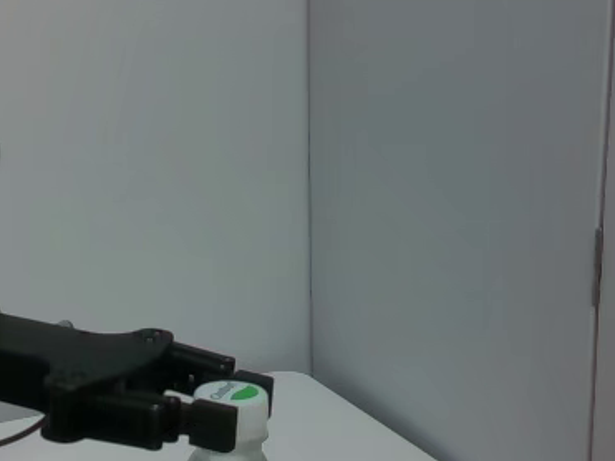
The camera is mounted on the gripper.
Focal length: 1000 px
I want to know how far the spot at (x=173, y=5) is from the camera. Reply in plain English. Estimated at 85.4 centimetres.
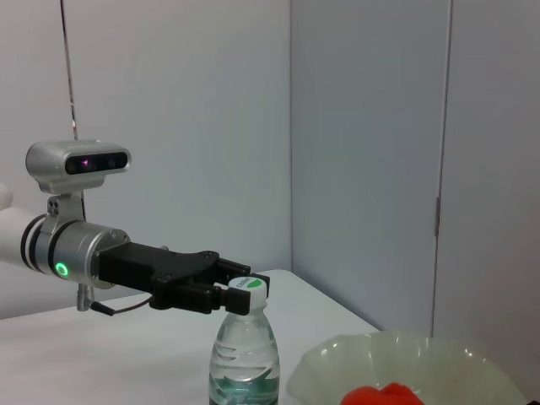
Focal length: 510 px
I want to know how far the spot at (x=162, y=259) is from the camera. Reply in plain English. Estimated at 45.1 centimetres.
